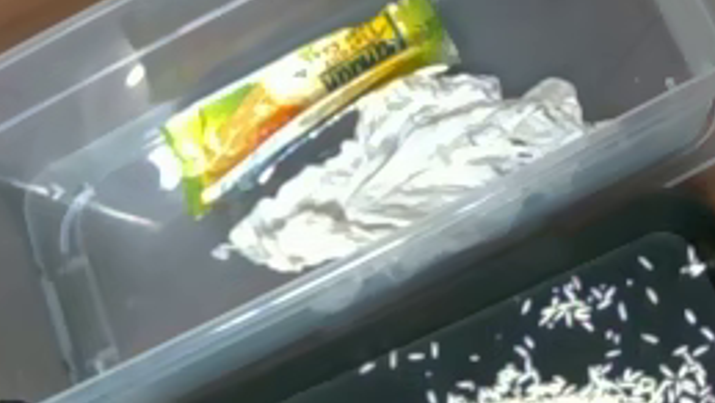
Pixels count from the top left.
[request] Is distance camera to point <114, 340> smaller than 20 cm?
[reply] No
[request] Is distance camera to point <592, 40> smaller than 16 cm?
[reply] No
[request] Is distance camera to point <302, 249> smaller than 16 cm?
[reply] No
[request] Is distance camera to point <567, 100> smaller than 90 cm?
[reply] Yes
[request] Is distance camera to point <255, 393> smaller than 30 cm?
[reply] No
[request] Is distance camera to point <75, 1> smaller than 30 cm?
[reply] No
